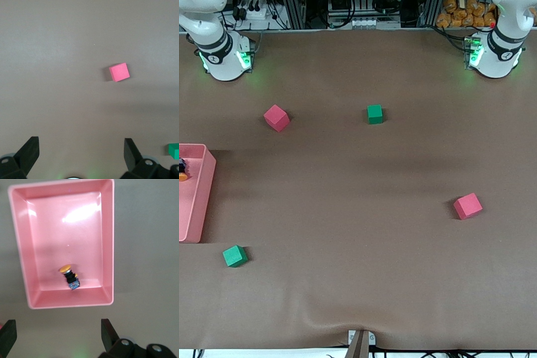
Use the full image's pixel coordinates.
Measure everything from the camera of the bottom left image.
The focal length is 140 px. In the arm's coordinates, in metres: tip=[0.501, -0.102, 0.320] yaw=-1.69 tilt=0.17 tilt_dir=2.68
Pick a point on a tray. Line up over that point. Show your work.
Tray: at (109, 246)
Spot straight below the gripper: (69, 260)
Offset right in the picture: about 0.109 m
Offset up in the picture: about 0.052 m
Picture right, in the arm's axes = (cos(yaw), sin(yaw)) = (cos(-1.69), sin(-1.69)) = (-0.119, -0.993)
Picture up, in the arm's axes = (-sin(yaw), cos(yaw)) = (0.993, -0.119)
Move = offset right * picture right + offset up * picture up = 0.109 * (-0.119, -0.993) + 0.052 * (0.993, -0.119) = (0.039, -0.114) m
Target = tip + move = (0.501, -0.102) + (0.039, -0.114) = (0.540, -0.216) m
Distance to move = sqrt(0.039^2 + (-0.114)^2) = 0.120 m
Lined up already (within 0.02 m)? 0.120 >= 0.02, so no
